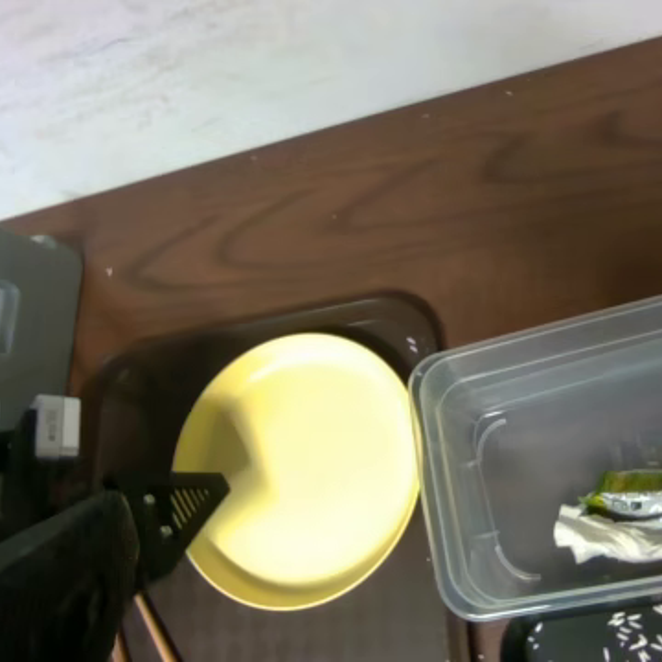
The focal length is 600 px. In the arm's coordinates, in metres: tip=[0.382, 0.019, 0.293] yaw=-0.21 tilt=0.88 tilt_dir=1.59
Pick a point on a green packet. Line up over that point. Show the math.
Green packet: at (637, 495)
Going straight down, the gripper lands at: (553, 582)
Offset right in the picture ≈ 0.052 m
Offset up in the picture ≈ 0.044 m
Picture right, in the arm's axes = (cos(yaw), sin(yaw)) = (cos(-0.21), sin(-0.21)) = (0.978, -0.208)
Picture up, in the arm's axes = (-sin(yaw), cos(yaw)) = (0.208, 0.978)
Move = offset right × picture right + offset up × picture up = 0.052 × (0.978, -0.208) + 0.044 × (0.208, 0.978) = (0.060, 0.032) m
Target = tip + move = (0.382, 0.019) + (0.060, 0.032) = (0.442, 0.051) m
Distance to move = √(0.060² + 0.032²) = 0.068 m
Lined up to begin with (within 0.02 m)? 0.068 ≥ 0.02, so no
